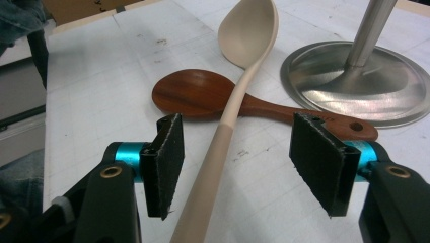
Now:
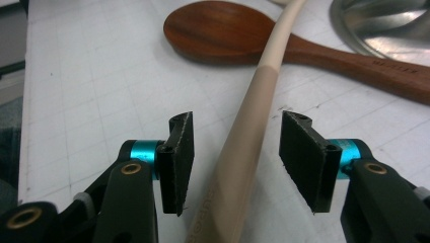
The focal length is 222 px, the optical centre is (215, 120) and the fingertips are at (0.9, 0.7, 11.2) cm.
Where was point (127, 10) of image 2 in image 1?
[124, 78]
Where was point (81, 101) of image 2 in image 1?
[89, 156]
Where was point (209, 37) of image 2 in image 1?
[187, 99]
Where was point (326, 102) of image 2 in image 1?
[273, 146]
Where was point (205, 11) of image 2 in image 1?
[184, 78]
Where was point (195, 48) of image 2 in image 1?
[175, 109]
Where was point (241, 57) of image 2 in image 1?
[209, 115]
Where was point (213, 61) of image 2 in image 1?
[188, 119]
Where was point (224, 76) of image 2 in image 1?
[198, 130]
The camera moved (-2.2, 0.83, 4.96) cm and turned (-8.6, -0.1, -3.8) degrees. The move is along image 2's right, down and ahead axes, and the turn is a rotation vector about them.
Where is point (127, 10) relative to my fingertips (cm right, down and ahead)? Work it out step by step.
In image 1: (124, 78)
Lens distortion: small
Corrected for the turn = (124, 78) rotated by (8.6, 0.1, 3.8) degrees = (125, 36)
Shift in y = 36 − 10 = 26 px
Pixels from centre = 36 − 120 = -84 px
Depth = (focal length × move down − pixels from centre × move ahead) ÷ shift = (222 × 0.83 − (-84) × 4.96) ÷ 26 = (184.26 − (-416.64)) ÷ 26 = 600.9 ÷ 26 = 23.1 cm
Right of the camera ≈ -9.3 cm
Down from the camera ≈ -11.6 cm
From the fingertips = (right, down, depth) − fingertips = (-9.3, -11.6, 23.1) − (0.9, 0.7, 11.2) = (-10.2, -12.3, 11.9) cm
Between the fingers? no
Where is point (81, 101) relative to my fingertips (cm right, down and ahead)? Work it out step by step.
In image 1: (89, 156)
Lens distortion: small
Corrected for the turn = (89, 156) rotated by (8.6, 0.1, 3.8) degrees = (90, 114)
Shift in y = 114 − 101 = 13 px
Pixels from centre = 114 − 120 = -6 px
Depth = (focal length × move down − pixels from centre × move ahead) ÷ shift = (222 × 0.83 − (-6) × 4.96) ÷ 13 = (184.26 − (-29.76)) ÷ 13 = 214.02 ÷ 13 = 16.5 cm
Right of the camera = (x − centre x) × depth ÷ focal length = (81 − 215) × 16.5 ÷ 222 = -10.0 cm
Down from the camera = (y − centre y) × depth ÷ focal length = (101 − 120) × 16.5 ÷ 222 = -1.4 cm
From the fingertips = (right, down, depth) − fingertips = (-10.0, -1.4, 16.5) − (0.9, 0.7, 11.2) = (-10.9, -2.1, 5.3) cm
Between the fingers? no
